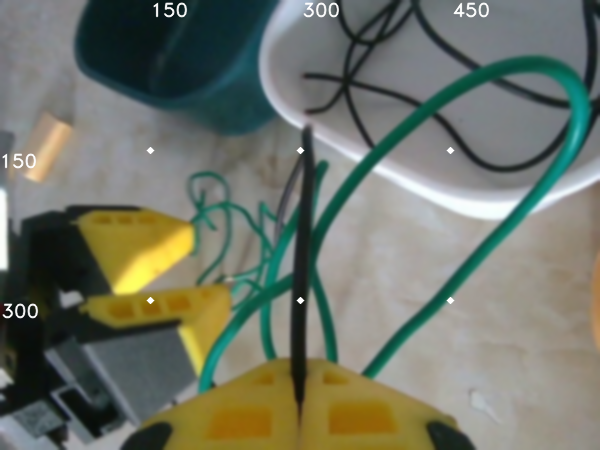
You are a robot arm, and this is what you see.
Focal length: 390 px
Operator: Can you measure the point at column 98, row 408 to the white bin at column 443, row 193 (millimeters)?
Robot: About 161 mm
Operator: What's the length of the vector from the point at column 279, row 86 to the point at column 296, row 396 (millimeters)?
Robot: About 156 mm
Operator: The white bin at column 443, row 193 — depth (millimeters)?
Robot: About 141 mm
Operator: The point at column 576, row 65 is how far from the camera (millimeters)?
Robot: About 191 mm
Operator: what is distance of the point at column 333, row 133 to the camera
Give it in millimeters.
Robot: About 165 mm
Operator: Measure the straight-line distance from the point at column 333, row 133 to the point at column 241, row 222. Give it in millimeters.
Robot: About 108 mm
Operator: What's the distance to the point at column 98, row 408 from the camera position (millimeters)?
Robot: About 158 mm
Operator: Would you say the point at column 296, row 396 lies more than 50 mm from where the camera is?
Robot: Yes
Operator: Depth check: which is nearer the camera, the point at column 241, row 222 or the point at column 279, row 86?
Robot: The point at column 279, row 86
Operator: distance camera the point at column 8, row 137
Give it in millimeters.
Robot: About 142 mm
